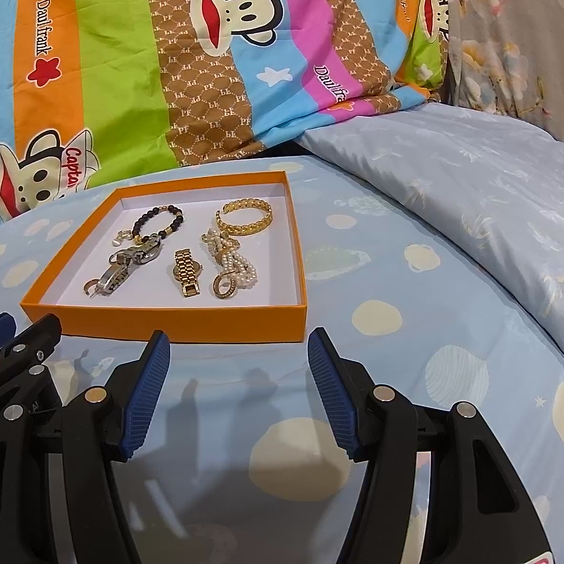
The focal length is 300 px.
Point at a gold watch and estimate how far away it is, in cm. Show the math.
Location: (186, 272)
Opposite edges: (185, 297), (189, 249)
Apparent size = sqrt((189 - 185)**2 + (297 - 249)**2) = 48 px
True size ~ 3.7 cm
Depth = focal length * true size / apparent size = 300 * 3.7 / 48 = 23.1 cm
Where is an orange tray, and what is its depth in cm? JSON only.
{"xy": [165, 322], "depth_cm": 16.8}
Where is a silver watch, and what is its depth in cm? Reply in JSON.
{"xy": [126, 266], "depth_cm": 23.9}
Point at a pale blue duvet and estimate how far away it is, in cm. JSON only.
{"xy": [476, 189], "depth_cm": 24.3}
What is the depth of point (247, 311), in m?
0.157
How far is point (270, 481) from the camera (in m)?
0.108
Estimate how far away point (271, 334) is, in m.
0.168
